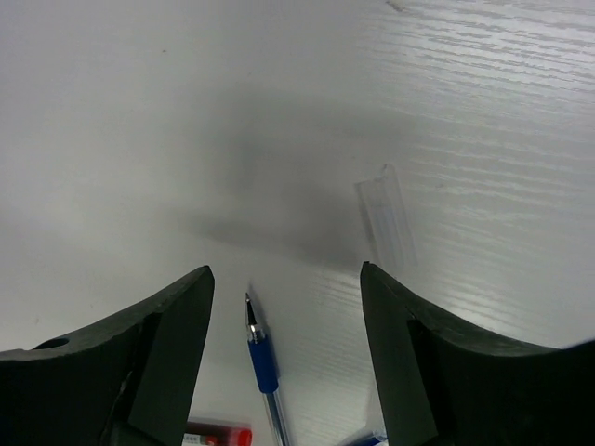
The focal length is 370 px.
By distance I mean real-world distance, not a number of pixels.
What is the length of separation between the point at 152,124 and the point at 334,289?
11.1 cm

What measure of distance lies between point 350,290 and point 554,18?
0.12 meters

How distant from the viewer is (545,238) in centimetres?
14.0

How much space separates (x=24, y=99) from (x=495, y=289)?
0.23 meters

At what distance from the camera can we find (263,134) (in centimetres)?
15.3

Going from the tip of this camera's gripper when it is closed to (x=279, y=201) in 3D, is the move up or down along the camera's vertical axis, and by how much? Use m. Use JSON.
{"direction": "up", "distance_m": 0.030}

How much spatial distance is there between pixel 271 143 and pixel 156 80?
5.7 cm

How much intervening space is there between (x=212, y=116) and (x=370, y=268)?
91 millimetres

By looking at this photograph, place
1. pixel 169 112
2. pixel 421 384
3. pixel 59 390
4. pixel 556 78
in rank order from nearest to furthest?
1. pixel 59 390
2. pixel 421 384
3. pixel 556 78
4. pixel 169 112

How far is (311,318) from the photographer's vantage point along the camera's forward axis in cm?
17.5

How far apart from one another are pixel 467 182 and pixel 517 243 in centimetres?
3.2

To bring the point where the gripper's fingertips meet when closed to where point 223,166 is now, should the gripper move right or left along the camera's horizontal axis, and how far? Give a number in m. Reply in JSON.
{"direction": "left", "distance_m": 0.028}

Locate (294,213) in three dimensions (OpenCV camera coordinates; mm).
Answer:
(-2, -5, 161)

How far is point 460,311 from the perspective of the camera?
15.7 centimetres

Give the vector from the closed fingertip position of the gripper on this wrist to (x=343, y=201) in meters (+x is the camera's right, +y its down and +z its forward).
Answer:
(0.024, -0.029, 0.005)

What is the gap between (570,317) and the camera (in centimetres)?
14.7

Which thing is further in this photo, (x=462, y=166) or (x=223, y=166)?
(x=223, y=166)

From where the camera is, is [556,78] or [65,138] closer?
[556,78]

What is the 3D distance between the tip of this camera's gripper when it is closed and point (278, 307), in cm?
3.5

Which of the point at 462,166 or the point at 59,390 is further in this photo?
the point at 462,166

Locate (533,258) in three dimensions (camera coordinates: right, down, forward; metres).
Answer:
(0.092, 0.013, 0.143)

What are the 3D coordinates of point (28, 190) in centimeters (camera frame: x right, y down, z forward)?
(-14.4, -1.9, 19.2)

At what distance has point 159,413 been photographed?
3.66 inches

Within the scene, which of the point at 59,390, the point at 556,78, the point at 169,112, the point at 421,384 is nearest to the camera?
the point at 59,390

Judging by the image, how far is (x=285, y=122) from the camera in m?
0.15

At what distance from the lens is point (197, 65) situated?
0.496 feet

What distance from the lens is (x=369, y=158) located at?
0.15 metres
